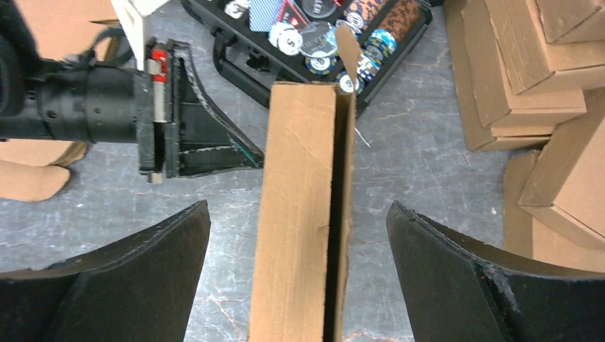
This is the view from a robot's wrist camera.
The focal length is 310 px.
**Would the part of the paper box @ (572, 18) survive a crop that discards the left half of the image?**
Yes.

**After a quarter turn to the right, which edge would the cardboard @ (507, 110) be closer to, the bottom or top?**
Bottom.

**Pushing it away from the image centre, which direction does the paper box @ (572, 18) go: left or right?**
Right.

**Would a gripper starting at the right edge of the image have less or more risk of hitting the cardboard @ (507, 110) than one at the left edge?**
More.

